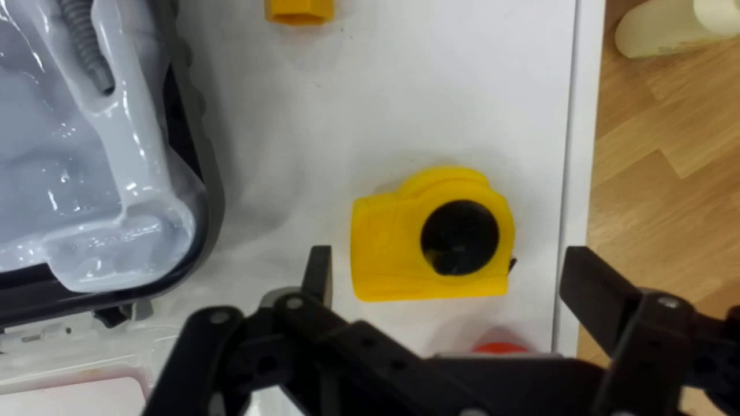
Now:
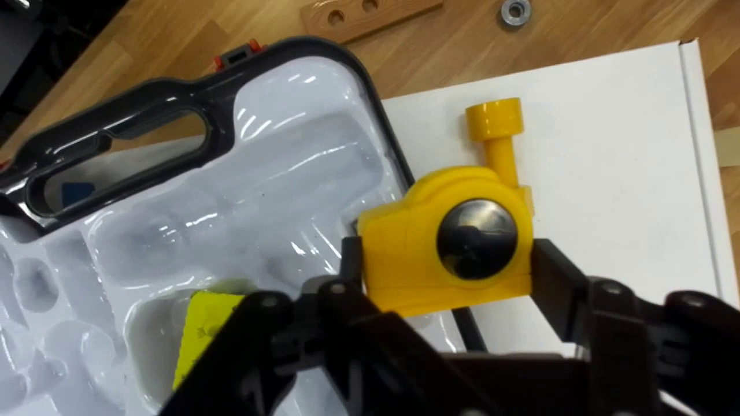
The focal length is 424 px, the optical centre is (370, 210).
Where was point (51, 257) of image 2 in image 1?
out of view
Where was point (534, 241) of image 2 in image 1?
moved
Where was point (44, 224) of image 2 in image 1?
out of view
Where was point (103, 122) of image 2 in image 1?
out of view
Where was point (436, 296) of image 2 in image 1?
moved
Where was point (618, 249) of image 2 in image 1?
[449, 89]
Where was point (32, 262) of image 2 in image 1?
out of view
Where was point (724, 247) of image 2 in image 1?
[587, 107]
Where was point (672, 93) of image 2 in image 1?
out of view
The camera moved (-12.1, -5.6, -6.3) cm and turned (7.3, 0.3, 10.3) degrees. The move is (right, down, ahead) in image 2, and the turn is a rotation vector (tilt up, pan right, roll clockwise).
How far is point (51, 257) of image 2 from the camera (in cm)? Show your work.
Match in image 1: out of view, so can't triangulate
Estimated depth ≈ 21.3 cm
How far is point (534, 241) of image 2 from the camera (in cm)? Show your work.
Match in image 1: it moved, so can't triangulate
Estimated depth ≈ 15.9 cm
